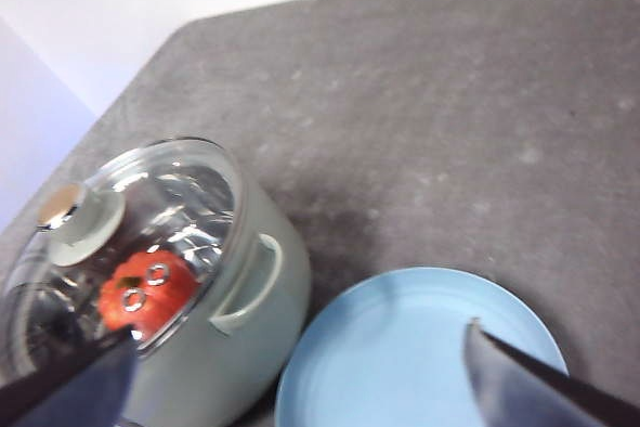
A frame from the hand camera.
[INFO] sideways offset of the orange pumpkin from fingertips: left: 12.3 centimetres
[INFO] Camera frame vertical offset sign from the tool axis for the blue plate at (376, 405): down
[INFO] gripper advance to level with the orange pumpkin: 24.2 centimetres
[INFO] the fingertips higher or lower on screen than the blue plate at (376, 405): higher
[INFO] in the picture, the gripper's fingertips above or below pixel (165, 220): below
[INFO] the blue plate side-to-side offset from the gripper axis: right: 5.6 centimetres
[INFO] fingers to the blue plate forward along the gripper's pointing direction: 17.9 centimetres
